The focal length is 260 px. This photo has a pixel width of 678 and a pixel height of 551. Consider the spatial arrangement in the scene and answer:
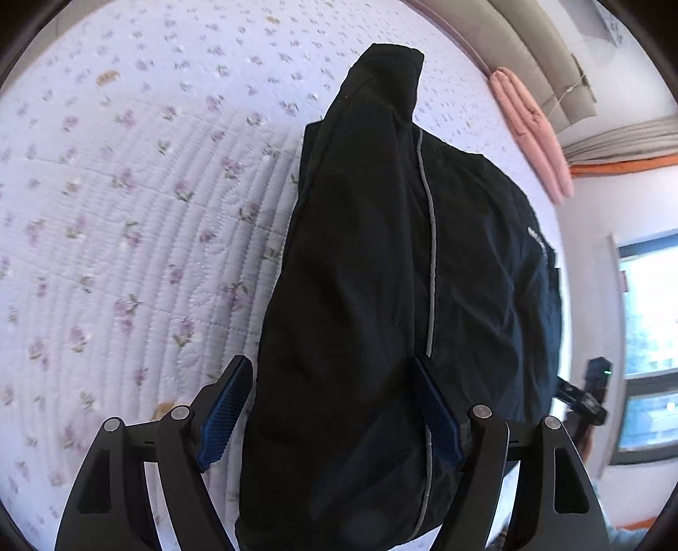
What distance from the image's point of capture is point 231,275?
128mm

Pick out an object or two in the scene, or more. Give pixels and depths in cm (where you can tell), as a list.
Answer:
- black garment (382, 276)
- floral bedspread (126, 191): 9.9 cm

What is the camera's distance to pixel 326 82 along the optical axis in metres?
0.19

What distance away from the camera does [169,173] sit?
11.3cm

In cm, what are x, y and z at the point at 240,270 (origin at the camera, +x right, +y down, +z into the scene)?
(-5.0, -0.8, 13.1)

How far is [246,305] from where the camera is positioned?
13.1 centimetres

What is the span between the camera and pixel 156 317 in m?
0.10

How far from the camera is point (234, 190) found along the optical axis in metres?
0.14

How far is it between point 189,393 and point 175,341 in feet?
0.09

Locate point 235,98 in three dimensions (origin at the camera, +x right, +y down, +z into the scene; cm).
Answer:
(-7.1, -13.5, 14.0)

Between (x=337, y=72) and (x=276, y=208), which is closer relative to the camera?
(x=276, y=208)

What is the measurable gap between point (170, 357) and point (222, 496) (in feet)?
0.27

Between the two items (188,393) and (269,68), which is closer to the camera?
(188,393)

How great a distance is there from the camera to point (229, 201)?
132 millimetres

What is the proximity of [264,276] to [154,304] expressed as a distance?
61 mm

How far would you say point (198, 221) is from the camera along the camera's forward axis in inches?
4.78

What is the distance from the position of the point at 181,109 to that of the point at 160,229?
0.09m

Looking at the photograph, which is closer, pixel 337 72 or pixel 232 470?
pixel 232 470
